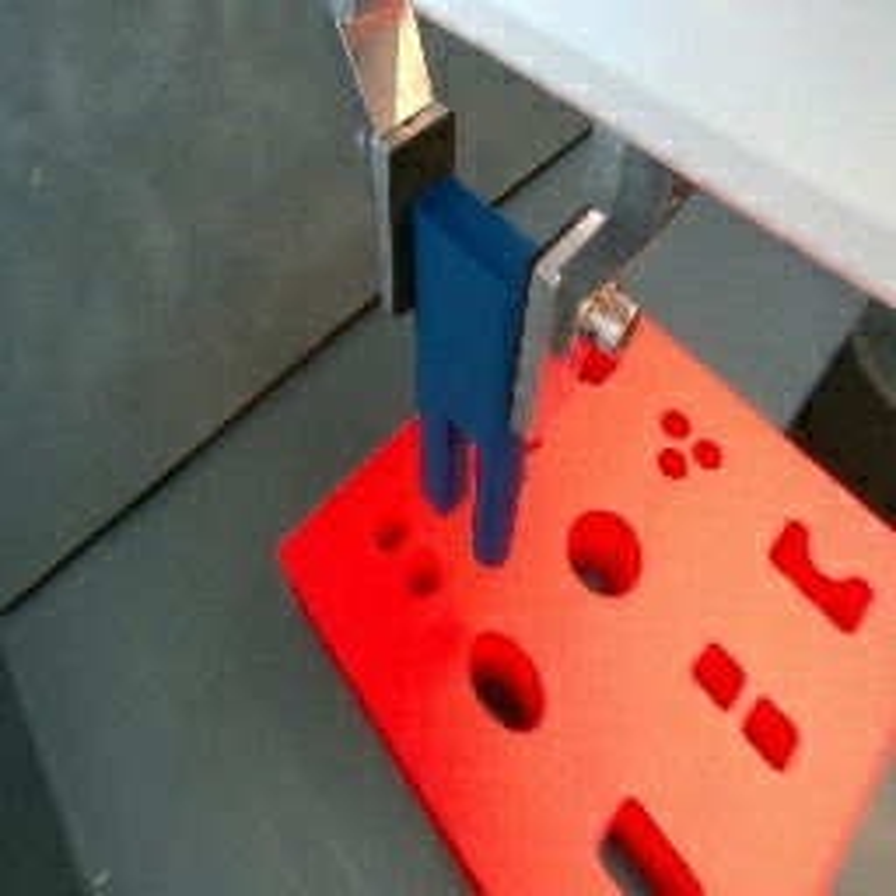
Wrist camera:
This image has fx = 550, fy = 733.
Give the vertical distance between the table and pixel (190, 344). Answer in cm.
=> It's 3.9 cm up.
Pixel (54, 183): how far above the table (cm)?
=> Its height is 10.7 cm.
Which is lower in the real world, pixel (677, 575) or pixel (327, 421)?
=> It's pixel (327, 421).
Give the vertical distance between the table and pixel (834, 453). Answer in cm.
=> Its height is 1.8 cm.
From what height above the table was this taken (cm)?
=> The camera is at 28.8 cm.
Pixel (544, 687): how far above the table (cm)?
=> Its height is 5.0 cm.
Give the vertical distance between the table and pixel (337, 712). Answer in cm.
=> Its height is 0.0 cm.
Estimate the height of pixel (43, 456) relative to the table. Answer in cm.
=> Its height is 3.8 cm.
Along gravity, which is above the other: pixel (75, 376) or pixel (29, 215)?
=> Pixel (29, 215) is higher.
